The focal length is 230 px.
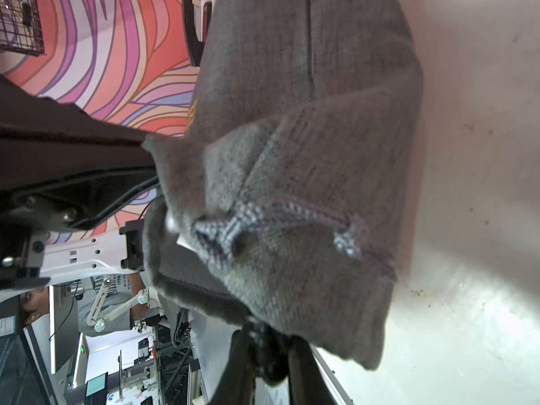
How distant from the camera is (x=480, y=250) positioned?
109 millimetres

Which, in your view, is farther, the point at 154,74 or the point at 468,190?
the point at 154,74

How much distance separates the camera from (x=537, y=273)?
0.09 m

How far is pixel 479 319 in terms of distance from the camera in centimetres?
11.2

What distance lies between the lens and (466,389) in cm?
11.8

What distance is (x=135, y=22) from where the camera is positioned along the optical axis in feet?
1.62

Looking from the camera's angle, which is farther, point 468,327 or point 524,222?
point 468,327

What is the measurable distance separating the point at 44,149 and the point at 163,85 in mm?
554

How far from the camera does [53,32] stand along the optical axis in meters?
0.45

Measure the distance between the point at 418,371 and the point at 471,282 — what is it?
67mm

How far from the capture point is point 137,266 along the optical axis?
346 millimetres

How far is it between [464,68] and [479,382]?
0.481ft

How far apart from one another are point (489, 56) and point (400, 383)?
0.18m

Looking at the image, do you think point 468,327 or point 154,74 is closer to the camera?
point 468,327

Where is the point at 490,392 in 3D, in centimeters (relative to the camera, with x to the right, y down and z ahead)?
(10.9, 8.7, 11.0)

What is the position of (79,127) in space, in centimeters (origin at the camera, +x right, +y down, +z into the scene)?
(-8.2, -3.0, 9.8)

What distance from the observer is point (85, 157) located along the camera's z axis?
100mm
